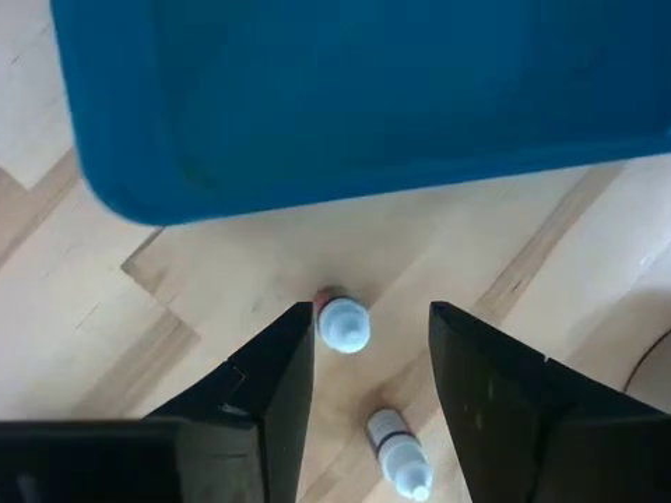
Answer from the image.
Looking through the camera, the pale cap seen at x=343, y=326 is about one hundred fifty-two millimetres away.
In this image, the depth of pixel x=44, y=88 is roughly one hundred seventy-one millimetres.
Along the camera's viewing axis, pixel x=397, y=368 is two hundred two millimetres out.
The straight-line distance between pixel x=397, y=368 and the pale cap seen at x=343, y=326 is sixty-two millimetres.
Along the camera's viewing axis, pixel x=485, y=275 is two hundred four millimetres out.
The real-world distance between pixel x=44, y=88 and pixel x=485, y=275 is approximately one hundred ninety-four millimetres.
